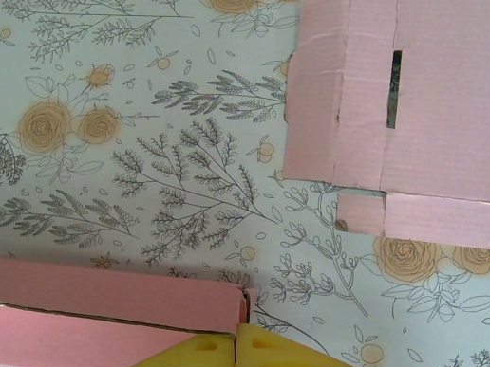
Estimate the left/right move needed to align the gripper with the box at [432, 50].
12.7 cm right

